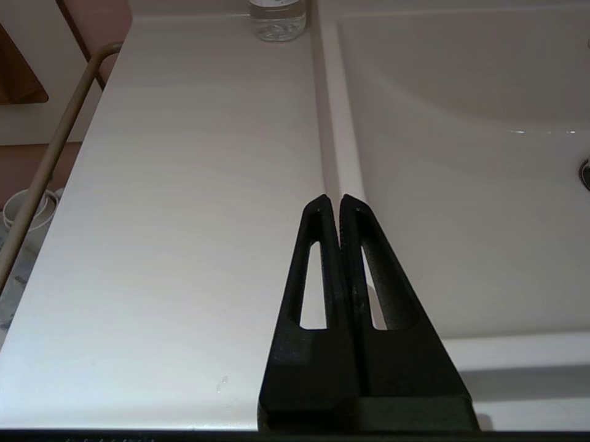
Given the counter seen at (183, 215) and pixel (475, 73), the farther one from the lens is pixel (475, 73).
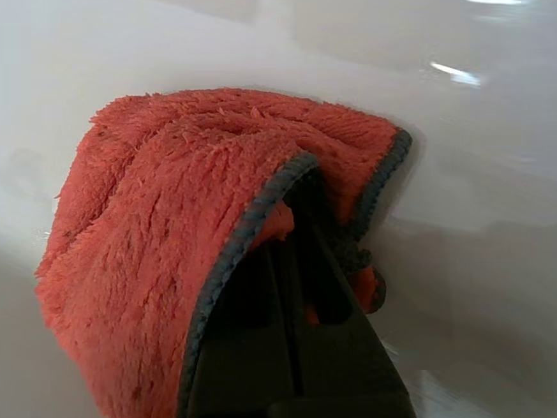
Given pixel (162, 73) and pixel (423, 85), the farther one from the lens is pixel (162, 73).
